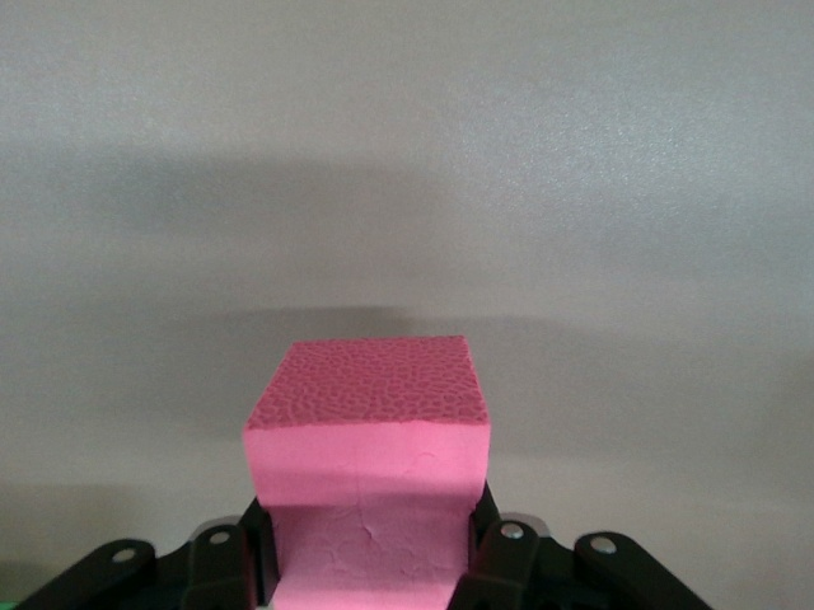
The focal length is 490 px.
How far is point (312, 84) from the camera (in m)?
0.20
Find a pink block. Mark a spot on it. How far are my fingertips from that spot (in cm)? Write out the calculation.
Where the fingertips would meet: pixel (377, 486), depth: about 16.4 cm
Pink block: pixel (365, 432), depth: about 11.8 cm
Ahead = object depth - fingertip depth = 11.8 - 16.4 = -4.6 cm
Right of the fingertips: about 0.0 cm
Down from the fingertips: about -2.9 cm
Straight-line distance = sqrt(ahead^2 + right^2 + down^2) = sqrt((-4.6)^2 + 0.0^2 + (-2.9)^2) = 5.4 cm
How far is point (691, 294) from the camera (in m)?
0.22
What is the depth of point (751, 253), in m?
0.22
